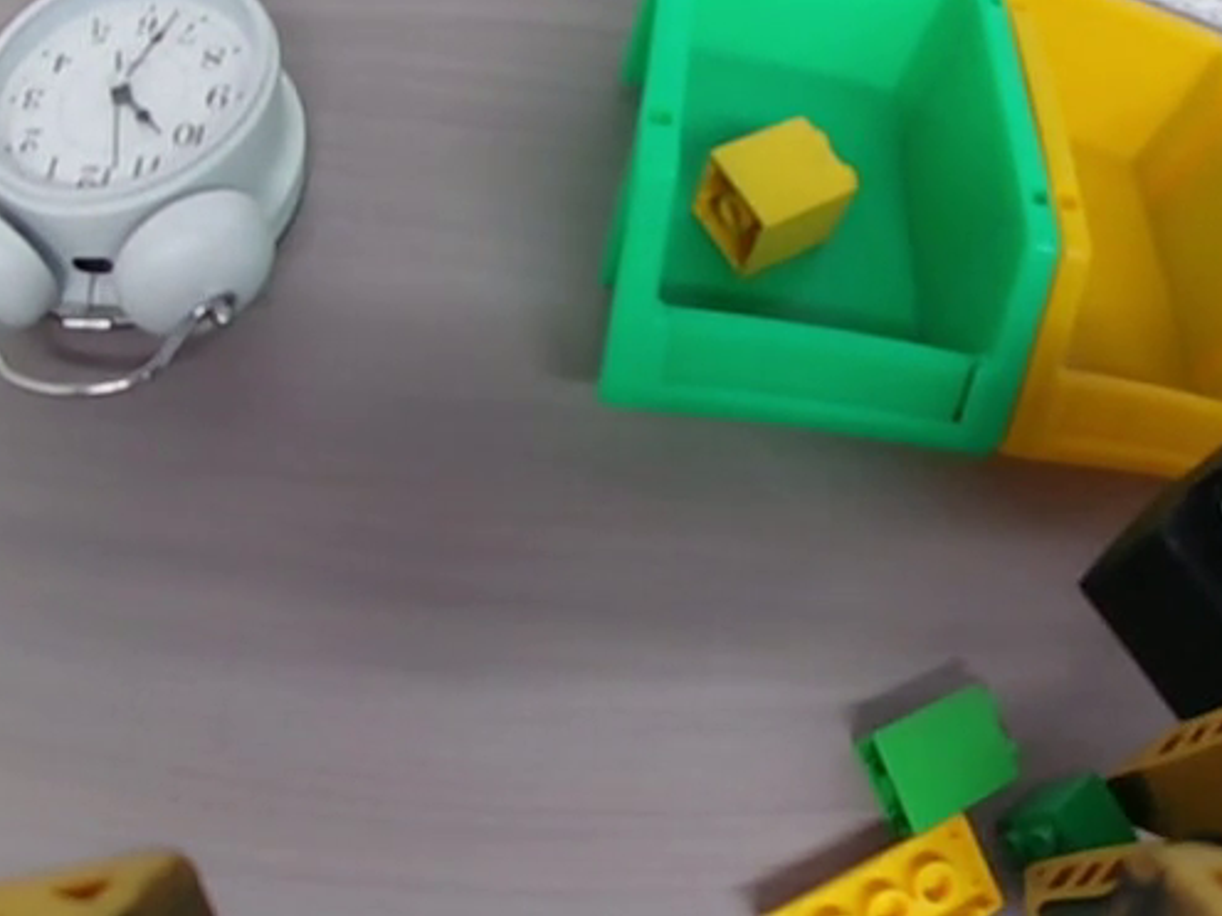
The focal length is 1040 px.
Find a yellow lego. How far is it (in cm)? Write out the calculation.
Pixel: (773, 193)
Edges: (712, 239), (830, 145)
Size in the image = √((830 − 712)² + (239 − 145)²) = 151 px
Physical size ≈ 4.9 cm
Depth = focal length × physical size ÷ size in the image = 1040 × 4.9 ÷ 151 = 33.7 cm
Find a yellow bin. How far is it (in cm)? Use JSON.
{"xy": [1161, 255], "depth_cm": 38.5}
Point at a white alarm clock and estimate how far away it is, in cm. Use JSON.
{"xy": [124, 132], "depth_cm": 26.5}
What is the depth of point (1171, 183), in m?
0.38
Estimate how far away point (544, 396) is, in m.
0.31
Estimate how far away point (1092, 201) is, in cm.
39.1
